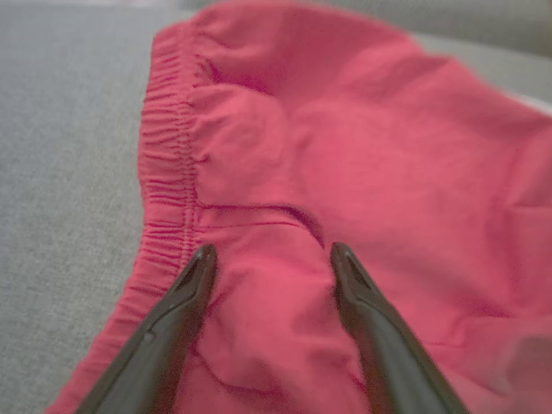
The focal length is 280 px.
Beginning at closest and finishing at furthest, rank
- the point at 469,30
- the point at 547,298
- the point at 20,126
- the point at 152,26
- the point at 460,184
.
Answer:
the point at 547,298 < the point at 460,184 < the point at 20,126 < the point at 152,26 < the point at 469,30

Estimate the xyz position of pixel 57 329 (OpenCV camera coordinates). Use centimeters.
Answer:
(-8.1, 4.5, 9.7)

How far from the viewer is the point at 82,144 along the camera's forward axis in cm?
14.6

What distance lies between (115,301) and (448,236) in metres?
0.13

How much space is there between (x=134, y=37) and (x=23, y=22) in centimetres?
11.6

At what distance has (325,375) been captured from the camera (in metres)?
0.07

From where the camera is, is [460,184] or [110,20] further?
[110,20]

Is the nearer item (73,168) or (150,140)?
(150,140)

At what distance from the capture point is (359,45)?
15.0 centimetres

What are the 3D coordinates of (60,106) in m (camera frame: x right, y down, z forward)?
(-0.125, -0.059, 0.163)

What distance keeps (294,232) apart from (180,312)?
43mm

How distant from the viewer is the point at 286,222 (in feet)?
0.31

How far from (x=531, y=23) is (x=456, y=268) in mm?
489

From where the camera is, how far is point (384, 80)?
0.484ft

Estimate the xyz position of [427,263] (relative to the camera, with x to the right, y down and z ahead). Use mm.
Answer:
(55, 21, 102)

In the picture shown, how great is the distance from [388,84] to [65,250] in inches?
6.61

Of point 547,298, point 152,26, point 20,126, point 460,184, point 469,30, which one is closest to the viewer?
point 547,298

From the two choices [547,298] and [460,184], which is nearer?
[547,298]

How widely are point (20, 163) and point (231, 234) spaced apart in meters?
0.12

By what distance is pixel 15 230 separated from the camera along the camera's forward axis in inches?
4.63

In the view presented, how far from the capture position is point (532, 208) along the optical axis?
0.340ft

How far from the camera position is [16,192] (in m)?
0.13

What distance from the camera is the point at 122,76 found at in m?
0.18
